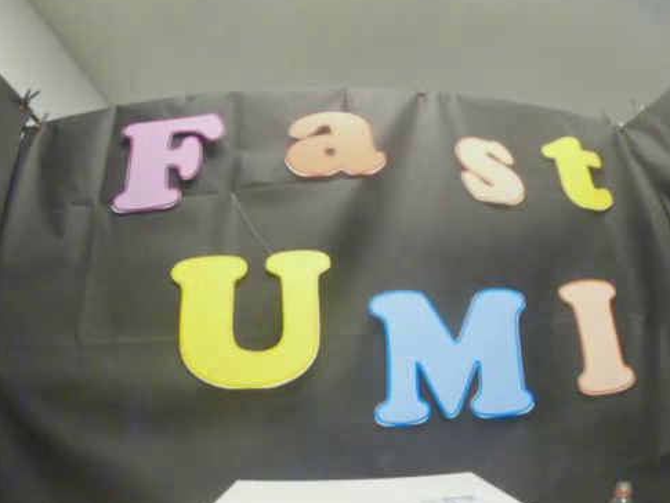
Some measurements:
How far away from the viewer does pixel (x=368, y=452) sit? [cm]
82.2
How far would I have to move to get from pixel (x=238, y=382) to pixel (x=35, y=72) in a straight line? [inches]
96.9
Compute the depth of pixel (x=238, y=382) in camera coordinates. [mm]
860
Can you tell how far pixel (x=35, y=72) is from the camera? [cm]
198.7
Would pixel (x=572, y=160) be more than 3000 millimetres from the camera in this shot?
no
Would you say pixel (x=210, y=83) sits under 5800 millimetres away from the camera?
yes
